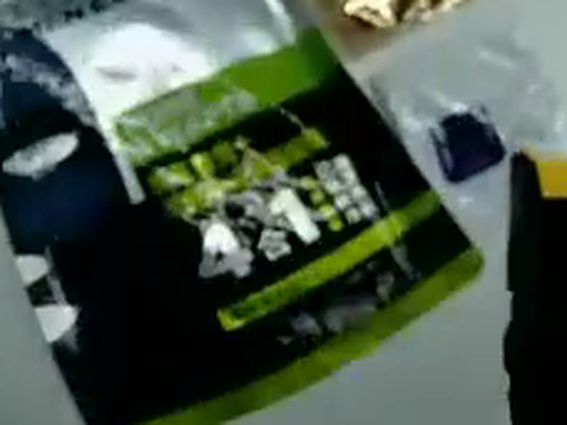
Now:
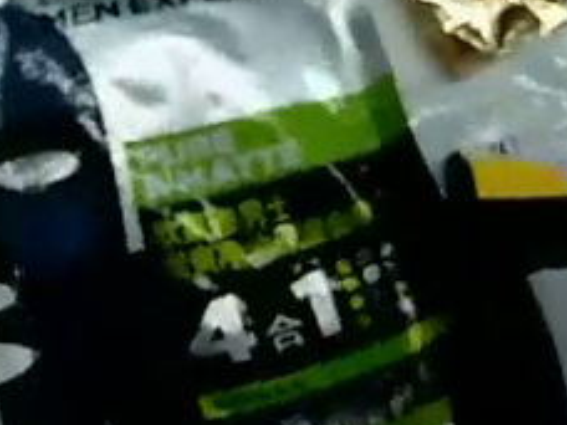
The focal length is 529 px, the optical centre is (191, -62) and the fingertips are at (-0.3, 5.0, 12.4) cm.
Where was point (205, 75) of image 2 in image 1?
[163, 51]
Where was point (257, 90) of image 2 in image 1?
[206, 55]
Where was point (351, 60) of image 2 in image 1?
[283, 21]
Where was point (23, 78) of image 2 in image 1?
[15, 81]
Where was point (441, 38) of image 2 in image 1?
[344, 18]
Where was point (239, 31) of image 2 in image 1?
[183, 12]
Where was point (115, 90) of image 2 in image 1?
[95, 77]
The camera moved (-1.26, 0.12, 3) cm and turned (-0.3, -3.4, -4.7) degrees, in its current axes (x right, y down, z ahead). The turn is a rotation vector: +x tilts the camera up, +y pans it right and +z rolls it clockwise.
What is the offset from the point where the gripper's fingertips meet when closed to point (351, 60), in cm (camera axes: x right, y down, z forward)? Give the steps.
Same point in image 1: (283, 21)
Lens distortion: too large to triangulate
Depth by eye ≈ 13.7 cm
Right of the camera ≈ 4.4 cm
Down from the camera ≈ 3.3 cm
Offset = (right, down, depth) - fingertips = (4.4, 3.3, 13.7) - (-0.3, 5.0, 12.4) = (4.7, -1.7, 1.3) cm
Between the fingers? maybe
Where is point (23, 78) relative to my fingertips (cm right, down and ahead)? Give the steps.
Same point in image 1: (15, 81)
Lens distortion: too large to triangulate
Depth by eye ≈ 13.4 cm
Right of the camera ≈ -4.5 cm
Down from the camera ≈ 3.8 cm
Offset = (right, down, depth) - fingertips = (-4.5, 3.8, 13.4) - (-0.3, 5.0, 12.4) = (-4.2, -1.2, 1.0) cm
Between the fingers? maybe
